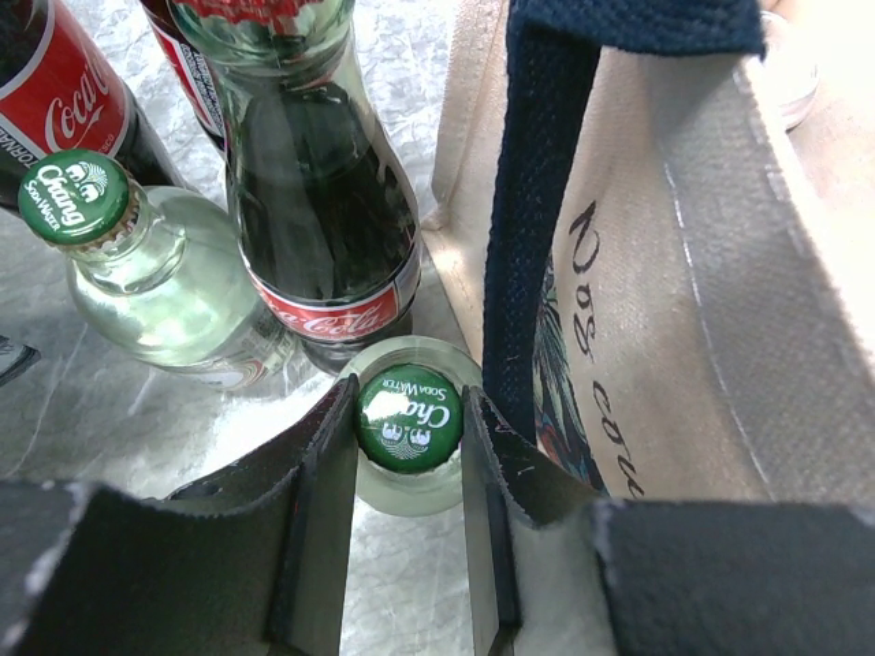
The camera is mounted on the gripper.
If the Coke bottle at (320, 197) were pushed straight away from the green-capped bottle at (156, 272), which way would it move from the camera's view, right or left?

right

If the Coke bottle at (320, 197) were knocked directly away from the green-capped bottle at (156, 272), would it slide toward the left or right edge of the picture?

right

